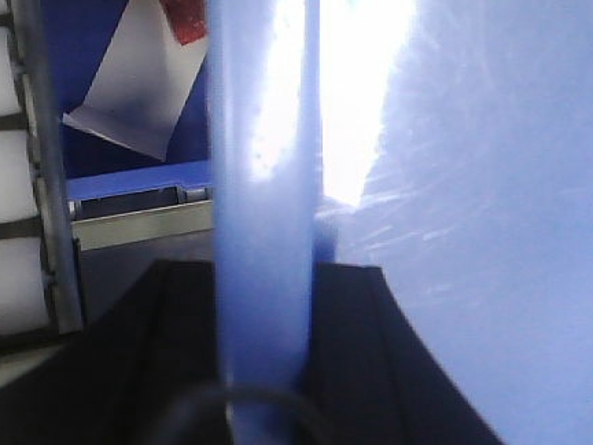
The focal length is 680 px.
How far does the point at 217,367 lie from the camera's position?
8.9 cm

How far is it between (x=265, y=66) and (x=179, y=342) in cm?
3.8

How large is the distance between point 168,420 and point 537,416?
133 millimetres

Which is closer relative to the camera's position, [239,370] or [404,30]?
[239,370]

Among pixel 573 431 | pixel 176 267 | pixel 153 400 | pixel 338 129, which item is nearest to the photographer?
pixel 153 400

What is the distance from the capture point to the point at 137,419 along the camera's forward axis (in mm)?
75

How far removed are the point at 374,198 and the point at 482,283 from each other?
0.037 metres

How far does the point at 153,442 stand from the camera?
7.4 centimetres

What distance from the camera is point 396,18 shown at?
129 mm

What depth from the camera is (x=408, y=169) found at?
14.2 cm

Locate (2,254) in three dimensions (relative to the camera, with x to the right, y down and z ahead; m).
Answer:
(-0.098, 0.011, 0.224)

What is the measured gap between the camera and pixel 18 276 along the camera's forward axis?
22.5 centimetres

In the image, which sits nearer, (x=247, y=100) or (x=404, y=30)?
(x=247, y=100)

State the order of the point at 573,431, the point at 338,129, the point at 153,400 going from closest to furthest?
1. the point at 153,400
2. the point at 338,129
3. the point at 573,431

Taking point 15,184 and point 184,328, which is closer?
point 184,328

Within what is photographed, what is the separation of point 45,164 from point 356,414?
18.2 centimetres

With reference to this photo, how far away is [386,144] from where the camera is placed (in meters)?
0.139

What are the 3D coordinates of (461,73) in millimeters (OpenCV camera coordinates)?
(33, -30, 138)

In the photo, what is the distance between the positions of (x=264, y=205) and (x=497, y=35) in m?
0.077

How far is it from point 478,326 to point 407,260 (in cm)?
2.9

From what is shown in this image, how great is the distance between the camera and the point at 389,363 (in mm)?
87

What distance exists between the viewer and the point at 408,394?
8.1 centimetres

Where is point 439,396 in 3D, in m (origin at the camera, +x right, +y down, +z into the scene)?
(0.016, 0.020, 0.082)
